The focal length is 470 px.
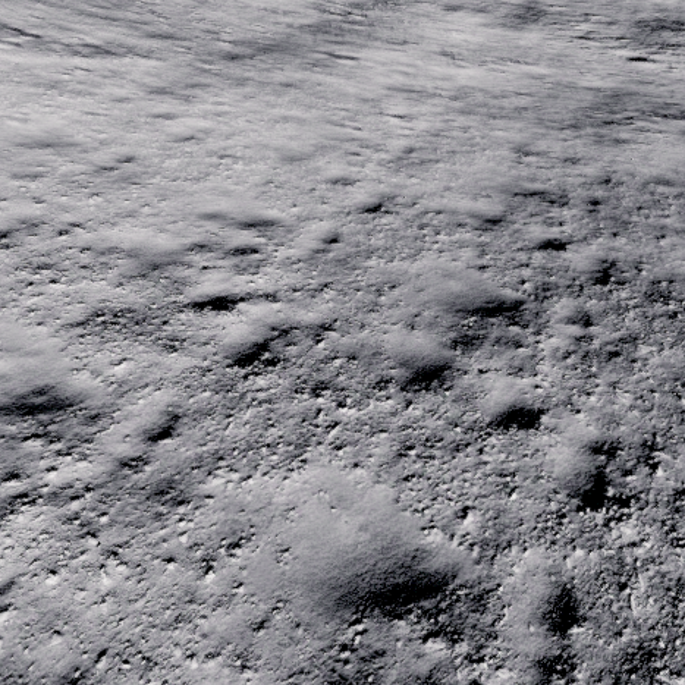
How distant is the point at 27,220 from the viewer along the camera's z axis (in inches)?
277

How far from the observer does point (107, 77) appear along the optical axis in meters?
10.6

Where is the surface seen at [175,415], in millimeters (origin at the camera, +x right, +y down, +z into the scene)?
(-1775, 774, 5179)

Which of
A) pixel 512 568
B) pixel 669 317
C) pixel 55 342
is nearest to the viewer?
pixel 512 568

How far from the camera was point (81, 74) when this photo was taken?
10.5 meters

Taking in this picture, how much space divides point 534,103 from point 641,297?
901cm

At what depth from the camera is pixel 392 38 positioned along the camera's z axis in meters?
16.3

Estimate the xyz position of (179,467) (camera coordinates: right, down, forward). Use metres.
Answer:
(-1.58, 1.21, 4.77)

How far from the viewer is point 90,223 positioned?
23.6 ft

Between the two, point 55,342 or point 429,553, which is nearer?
point 429,553

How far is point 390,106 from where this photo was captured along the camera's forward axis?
12.0 m

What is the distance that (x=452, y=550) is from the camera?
14.3ft

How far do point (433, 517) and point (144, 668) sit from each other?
2.59m

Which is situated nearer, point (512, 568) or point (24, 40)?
point (512, 568)

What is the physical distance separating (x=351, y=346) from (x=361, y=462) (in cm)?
165

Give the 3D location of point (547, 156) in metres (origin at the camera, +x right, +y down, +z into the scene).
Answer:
(4.98, -4.51, 10.88)

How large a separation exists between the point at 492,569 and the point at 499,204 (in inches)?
275

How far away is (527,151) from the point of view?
10.9m

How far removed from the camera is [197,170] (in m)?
8.61

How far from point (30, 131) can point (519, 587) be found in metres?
10.5

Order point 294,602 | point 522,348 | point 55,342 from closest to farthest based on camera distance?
point 294,602
point 55,342
point 522,348

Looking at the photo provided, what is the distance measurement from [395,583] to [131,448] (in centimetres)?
286

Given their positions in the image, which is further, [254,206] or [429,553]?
[254,206]
